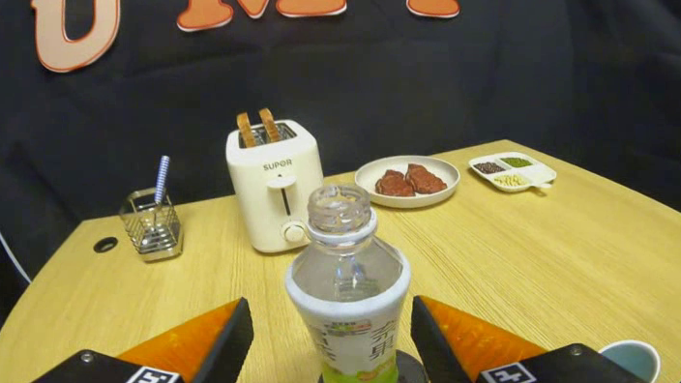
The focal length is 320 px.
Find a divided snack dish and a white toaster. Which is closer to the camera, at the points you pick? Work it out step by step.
Divided snack dish: pixel (511, 170), depth ≈ 59.5 cm
White toaster: pixel (274, 165), depth ≈ 38.4 cm
Comparison: 38.4 < 59.5
Closer to the camera: white toaster
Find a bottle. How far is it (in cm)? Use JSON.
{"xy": [347, 277], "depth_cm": 13.1}
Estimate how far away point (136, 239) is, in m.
0.41
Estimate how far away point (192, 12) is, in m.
0.52
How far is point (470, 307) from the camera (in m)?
0.31
